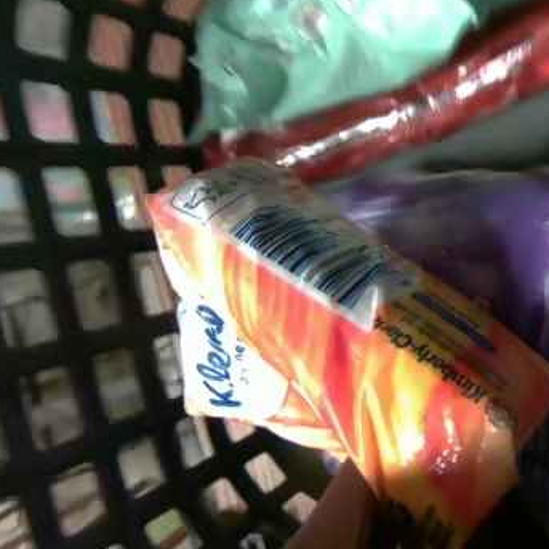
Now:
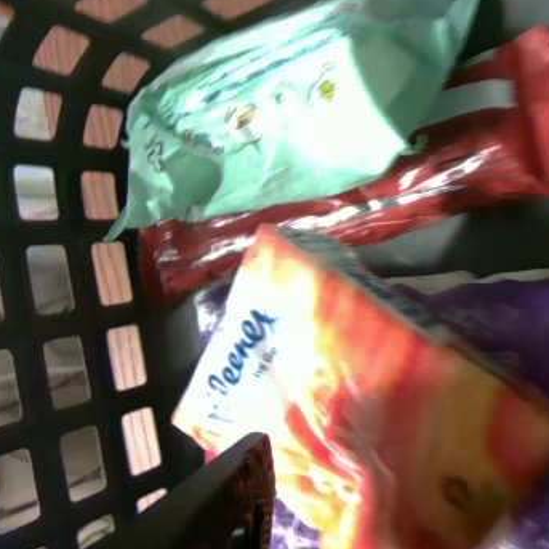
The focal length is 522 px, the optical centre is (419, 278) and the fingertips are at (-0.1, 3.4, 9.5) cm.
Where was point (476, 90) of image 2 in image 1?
out of view
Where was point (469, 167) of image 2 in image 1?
[522, 48]
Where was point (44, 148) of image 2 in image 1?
[114, 74]
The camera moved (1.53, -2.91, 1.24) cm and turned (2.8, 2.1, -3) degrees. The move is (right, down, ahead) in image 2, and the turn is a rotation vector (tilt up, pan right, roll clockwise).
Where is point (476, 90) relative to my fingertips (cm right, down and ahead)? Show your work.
Same point in image 1: out of view, so can't triangulate
Estimated depth ≈ 15.1 cm
Right of the camera = (x - centre x) × depth / focal length = (476 - 419) × 15.1 / 522 = 1.6 cm
Down from the camera = (y - centre y) × depth / focal length = (90 - 278) × 15.1 / 522 = -5.4 cm
From the fingertips = (right, down, depth) - fingertips = (1.6, -5.4, 15.1) - (-0.1, 3.4, 9.5) = (1.7, -8.8, 5.6) cm
If I closed now, would that point be between the fingertips? no
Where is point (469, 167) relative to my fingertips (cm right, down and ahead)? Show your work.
Same point in image 1: (522, 48)
Lens distortion: small
Corrected for the turn = (522, 48) rotated by (-2.8, -2.1, 3) degrees = (511, 84)
Disparity in y = 84 - 167 = -83 px
Pixels from centre = 84 - 278 = -194 px
Depth = (focal length × move down - pixels from centre × move ahead) / disparity = (522 × (-2.91) - (-194) × 1.24) / (-83) = (-1519.02 - (-240.56)) / (-83) = -1278.46 / (-83) = 15.4 cm
Right of the camera = (x - centre x) × depth / focal length = (469 - 419) × 15.4 / 522 = 1.5 cm
Down from the camera = (y - centre y) × depth / focal length = (167 - 278) × 15.4 / 522 = -3.3 cm
From the fingertips = (right, down, depth) - fingertips = (1.5, -3.3, 15.4) - (-0.1, 3.4, 9.5) = (1.6, -6.7, 5.9) cm
If I closed now, would that point be between the fingertips? no
